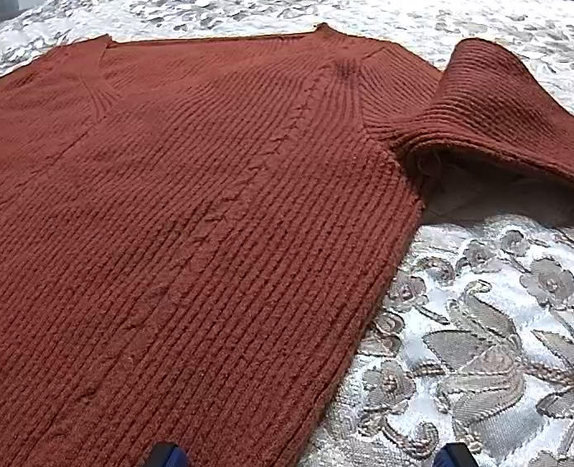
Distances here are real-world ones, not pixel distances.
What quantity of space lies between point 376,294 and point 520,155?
88 mm

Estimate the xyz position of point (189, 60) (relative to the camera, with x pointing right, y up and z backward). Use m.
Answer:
(-0.068, 0.123, -0.339)

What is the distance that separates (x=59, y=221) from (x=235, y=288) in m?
0.089

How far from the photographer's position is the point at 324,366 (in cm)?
13.3

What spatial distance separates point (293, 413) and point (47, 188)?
163 millimetres

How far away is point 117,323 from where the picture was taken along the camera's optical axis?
14.8cm

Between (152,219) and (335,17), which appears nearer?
(152,219)

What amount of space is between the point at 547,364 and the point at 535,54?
1.028 ft

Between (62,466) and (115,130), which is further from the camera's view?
(115,130)

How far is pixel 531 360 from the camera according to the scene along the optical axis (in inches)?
5.35

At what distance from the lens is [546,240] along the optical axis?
0.579ft

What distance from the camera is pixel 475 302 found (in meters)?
0.155

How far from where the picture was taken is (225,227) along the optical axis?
17.9 centimetres

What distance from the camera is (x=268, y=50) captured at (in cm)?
33.7

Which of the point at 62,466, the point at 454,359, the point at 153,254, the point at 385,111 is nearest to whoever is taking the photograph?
the point at 62,466

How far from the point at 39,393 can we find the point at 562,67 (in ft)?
1.273

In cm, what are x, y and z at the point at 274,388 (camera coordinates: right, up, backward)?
(-0.3, -4.0, -12.8)

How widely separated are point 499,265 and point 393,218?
0.137 feet

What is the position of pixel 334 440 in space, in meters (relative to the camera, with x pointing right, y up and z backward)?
(0.012, -0.052, -0.121)

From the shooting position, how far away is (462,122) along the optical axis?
0.198 m

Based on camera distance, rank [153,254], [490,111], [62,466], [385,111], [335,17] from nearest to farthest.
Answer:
[62,466]
[153,254]
[490,111]
[385,111]
[335,17]

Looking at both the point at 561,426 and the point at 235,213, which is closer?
the point at 561,426

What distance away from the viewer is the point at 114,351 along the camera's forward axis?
5.52 inches
